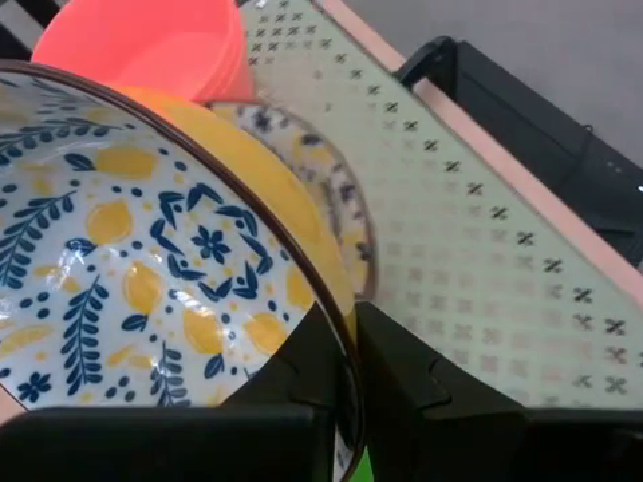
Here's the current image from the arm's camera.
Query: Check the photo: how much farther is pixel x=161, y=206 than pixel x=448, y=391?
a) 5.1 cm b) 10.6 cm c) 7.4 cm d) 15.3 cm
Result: c)
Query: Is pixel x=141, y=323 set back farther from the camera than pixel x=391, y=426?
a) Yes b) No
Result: a)
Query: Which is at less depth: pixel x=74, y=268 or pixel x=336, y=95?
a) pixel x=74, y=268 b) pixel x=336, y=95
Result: a)
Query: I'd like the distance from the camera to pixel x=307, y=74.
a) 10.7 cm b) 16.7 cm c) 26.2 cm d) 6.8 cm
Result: c)
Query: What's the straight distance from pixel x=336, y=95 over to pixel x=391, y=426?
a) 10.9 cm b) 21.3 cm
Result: b)
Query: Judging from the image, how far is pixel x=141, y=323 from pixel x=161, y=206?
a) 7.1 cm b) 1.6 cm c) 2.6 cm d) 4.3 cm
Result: d)
